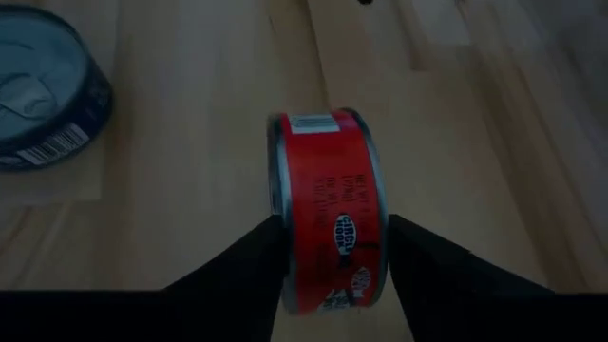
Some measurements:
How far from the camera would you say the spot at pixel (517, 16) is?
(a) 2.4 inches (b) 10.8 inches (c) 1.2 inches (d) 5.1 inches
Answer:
(b)
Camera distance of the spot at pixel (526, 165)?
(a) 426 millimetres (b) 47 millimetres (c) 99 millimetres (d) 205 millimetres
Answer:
(d)
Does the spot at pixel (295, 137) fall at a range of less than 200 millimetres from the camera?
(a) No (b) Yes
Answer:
(b)
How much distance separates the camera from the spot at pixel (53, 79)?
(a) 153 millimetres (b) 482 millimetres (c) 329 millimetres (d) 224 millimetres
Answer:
(a)
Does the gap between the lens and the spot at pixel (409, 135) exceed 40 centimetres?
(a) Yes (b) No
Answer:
(b)
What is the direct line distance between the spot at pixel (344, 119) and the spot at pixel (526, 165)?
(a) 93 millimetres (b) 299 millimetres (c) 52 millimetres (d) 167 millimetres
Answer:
(d)
